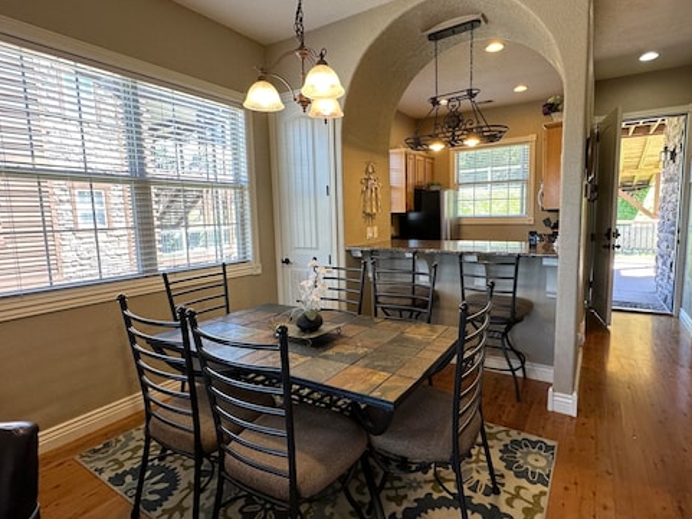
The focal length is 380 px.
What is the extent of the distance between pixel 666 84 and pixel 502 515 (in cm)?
496

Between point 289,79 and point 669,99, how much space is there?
4.24 meters

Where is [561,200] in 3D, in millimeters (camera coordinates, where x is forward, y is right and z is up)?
(2323, 1374, 374)

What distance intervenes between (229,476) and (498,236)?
5.54 meters

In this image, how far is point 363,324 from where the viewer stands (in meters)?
2.08

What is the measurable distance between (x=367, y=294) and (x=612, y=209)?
2.66m

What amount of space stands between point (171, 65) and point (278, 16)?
909mm

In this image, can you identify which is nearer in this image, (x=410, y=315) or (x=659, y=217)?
(x=410, y=315)

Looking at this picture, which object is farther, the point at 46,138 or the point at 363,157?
the point at 363,157

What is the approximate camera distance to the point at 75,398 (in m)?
2.49

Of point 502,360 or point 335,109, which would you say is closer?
point 335,109

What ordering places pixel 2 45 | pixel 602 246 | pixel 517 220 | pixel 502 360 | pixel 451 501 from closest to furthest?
1. pixel 451 501
2. pixel 2 45
3. pixel 502 360
4. pixel 602 246
5. pixel 517 220

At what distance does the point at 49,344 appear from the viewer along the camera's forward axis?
7.77 ft

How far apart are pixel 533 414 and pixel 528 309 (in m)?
0.73

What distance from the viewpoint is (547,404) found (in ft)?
8.34

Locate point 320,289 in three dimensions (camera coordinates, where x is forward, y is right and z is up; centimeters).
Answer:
(187, -12, -15)

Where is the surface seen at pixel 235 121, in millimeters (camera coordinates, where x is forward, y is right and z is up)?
(3371, -946, 1201)

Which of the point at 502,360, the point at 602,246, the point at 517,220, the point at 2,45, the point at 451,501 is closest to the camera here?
the point at 451,501

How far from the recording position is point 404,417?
5.27 ft

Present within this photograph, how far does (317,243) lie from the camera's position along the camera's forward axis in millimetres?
3471

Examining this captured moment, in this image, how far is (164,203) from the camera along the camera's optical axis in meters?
2.89

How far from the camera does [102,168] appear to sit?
2.55 metres

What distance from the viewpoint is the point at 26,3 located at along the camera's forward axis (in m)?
2.18
